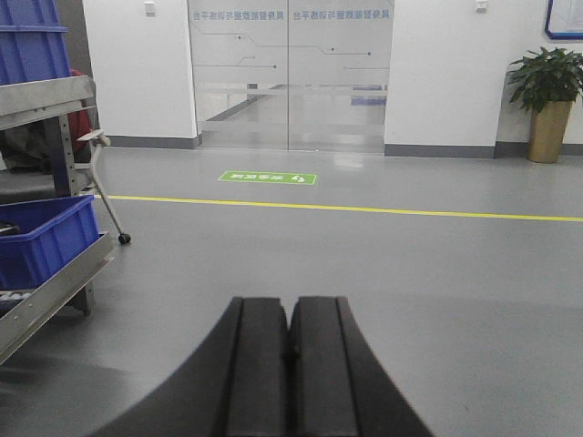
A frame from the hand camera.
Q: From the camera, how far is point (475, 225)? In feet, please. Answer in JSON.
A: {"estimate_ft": 8.4}
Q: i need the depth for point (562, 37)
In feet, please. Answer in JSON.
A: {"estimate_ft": 12.2}
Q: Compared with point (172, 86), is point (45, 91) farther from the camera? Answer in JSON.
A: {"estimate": false}
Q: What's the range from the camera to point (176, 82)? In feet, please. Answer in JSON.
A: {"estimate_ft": 13.5}
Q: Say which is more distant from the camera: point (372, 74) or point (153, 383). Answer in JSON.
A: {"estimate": "point (372, 74)"}
